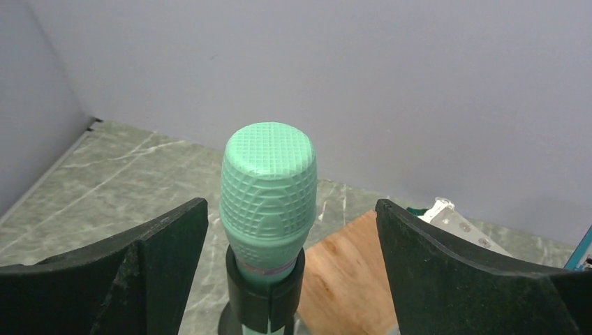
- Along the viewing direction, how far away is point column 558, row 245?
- 0.600 meters
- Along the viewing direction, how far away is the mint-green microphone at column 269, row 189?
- 0.112 meters
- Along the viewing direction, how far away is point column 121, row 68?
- 0.548 meters
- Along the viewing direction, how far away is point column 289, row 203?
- 0.118 meters
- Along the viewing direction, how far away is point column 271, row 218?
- 0.119 meters
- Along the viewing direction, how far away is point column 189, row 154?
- 0.622 meters
